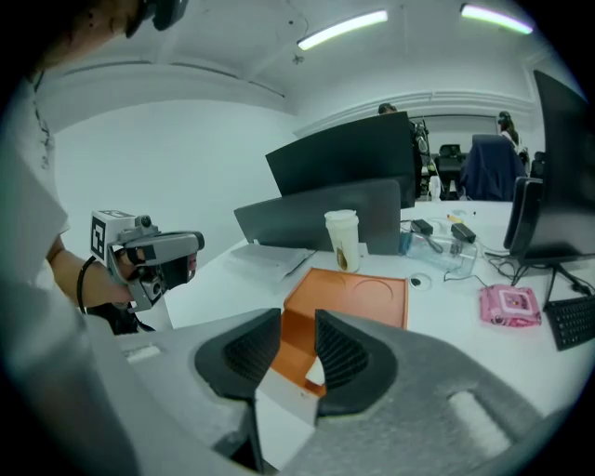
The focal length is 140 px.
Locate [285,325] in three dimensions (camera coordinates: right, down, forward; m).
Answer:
(-0.031, 0.212, 0.304)

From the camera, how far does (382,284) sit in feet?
0.901

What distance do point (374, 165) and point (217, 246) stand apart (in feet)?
5.611

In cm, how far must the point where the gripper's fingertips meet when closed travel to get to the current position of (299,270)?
43.5

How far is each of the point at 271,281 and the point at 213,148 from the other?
6.118ft

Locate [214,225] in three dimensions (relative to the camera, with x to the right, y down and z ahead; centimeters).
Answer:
(-100.6, -14.5, 151.6)

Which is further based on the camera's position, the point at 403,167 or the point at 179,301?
the point at 179,301

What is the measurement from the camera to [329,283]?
334 millimetres

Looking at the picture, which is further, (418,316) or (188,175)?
(188,175)

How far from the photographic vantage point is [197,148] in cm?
128.2

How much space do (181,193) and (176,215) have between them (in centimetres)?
23.8

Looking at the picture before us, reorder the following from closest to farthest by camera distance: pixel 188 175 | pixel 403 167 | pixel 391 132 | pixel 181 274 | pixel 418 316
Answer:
pixel 181 274 < pixel 418 316 < pixel 391 132 < pixel 403 167 < pixel 188 175

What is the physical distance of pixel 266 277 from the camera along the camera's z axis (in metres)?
0.532

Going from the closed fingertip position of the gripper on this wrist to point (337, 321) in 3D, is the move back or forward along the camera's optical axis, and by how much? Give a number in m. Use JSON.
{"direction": "back", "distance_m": 0.022}

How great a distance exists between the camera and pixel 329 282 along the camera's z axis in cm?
33.7

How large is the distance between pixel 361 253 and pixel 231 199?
172.4 cm

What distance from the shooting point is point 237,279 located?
59.5 centimetres

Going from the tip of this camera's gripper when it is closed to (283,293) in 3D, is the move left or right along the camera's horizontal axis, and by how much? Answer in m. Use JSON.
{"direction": "left", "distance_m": 0.046}

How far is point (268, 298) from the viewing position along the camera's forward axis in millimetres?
443

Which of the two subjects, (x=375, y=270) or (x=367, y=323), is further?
(x=375, y=270)

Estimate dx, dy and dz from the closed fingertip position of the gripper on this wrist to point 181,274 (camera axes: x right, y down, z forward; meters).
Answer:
(-0.184, 0.008, 0.079)

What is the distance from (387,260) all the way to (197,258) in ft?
5.622

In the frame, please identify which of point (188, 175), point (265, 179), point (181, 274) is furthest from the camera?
point (265, 179)

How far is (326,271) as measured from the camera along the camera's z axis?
37.1 cm

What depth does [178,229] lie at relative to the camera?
1.193m

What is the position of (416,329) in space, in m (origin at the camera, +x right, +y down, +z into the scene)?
(0.249, 0.196, 0.213)

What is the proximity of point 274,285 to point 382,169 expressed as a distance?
1.970 feet
